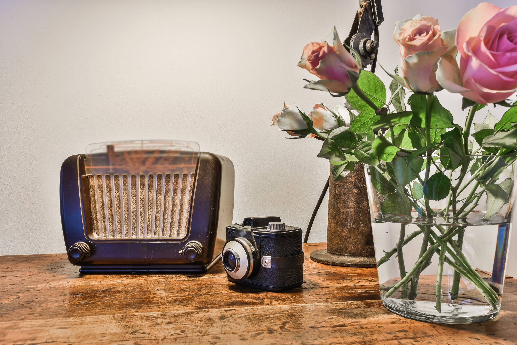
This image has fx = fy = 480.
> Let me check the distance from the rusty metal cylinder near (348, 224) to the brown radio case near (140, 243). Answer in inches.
12.6
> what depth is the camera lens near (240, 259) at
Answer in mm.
602
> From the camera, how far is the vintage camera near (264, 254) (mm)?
603
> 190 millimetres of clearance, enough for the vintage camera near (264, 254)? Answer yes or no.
Yes
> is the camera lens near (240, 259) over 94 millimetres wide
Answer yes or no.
No
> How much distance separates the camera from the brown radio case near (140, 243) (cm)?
70.6
